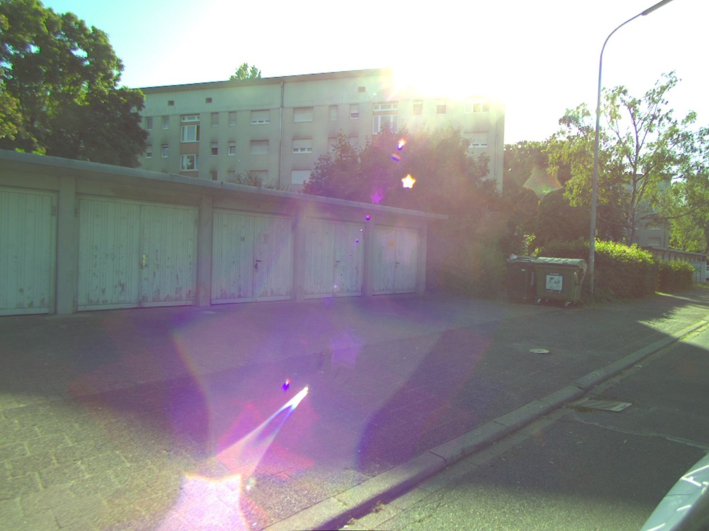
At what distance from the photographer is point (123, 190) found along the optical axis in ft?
29.6

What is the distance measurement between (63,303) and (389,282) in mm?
9646

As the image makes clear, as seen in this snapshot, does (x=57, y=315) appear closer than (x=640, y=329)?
Yes

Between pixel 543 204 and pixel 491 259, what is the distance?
31672 millimetres

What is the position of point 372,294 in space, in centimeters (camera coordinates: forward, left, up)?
(1430, -58, -89)

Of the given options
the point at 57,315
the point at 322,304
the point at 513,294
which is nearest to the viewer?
the point at 57,315

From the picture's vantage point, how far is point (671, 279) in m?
22.4

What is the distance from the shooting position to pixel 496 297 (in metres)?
15.3

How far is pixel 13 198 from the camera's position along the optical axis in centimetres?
781

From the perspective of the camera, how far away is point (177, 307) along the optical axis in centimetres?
967

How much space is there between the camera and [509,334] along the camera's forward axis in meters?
8.46

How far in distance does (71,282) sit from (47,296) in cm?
47

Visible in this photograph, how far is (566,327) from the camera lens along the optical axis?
31.4 feet

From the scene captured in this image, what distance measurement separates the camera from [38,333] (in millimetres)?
6659

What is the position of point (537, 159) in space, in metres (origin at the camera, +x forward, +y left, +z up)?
(54.38, -22.36, 12.46)

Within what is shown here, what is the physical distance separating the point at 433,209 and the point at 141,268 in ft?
40.0

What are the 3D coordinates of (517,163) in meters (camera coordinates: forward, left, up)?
(57.85, -21.30, 12.87)

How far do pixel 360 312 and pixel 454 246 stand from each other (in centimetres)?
699

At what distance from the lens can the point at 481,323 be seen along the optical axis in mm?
9321

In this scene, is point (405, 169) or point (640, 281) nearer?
point (405, 169)

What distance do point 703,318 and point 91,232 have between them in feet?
50.8

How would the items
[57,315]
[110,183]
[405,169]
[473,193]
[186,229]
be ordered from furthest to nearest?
[473,193] → [405,169] → [186,229] → [110,183] → [57,315]

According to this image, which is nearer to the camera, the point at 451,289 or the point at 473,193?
the point at 451,289
